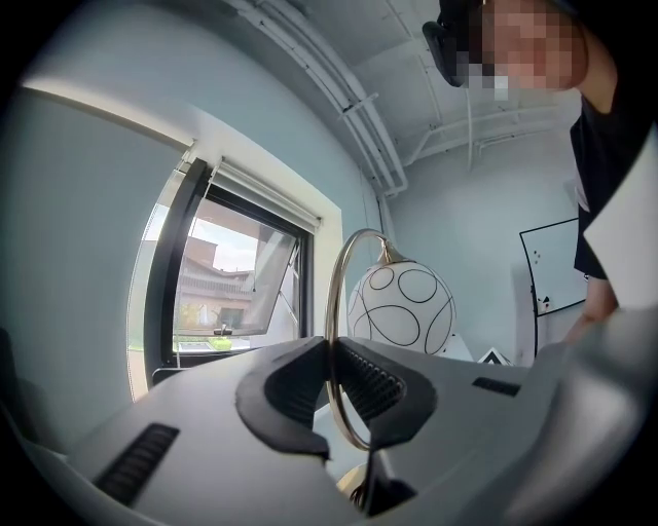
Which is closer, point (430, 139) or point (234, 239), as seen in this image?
point (234, 239)

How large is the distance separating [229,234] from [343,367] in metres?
0.848

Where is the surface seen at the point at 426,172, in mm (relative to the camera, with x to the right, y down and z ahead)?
(1582, -1488, 2077)

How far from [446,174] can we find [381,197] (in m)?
1.182

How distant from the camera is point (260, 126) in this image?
0.524 m

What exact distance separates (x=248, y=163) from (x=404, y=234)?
2.083 metres

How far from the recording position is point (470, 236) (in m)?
1.608

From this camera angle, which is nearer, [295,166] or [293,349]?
[293,349]

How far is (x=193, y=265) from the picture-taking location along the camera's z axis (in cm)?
61.6

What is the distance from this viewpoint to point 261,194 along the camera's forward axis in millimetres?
706

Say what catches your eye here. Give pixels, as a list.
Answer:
- globe [402,305]
- thin stem [330,307]

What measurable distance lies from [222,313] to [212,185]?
0.702 meters

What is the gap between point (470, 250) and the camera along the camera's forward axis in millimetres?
1583

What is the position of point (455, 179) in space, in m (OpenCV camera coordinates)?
(1.940, -1.284, 1.809)

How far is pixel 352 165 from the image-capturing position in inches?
60.00

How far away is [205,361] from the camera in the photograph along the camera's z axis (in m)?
0.466

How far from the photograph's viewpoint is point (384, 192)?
211.1 cm

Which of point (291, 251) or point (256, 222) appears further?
point (291, 251)
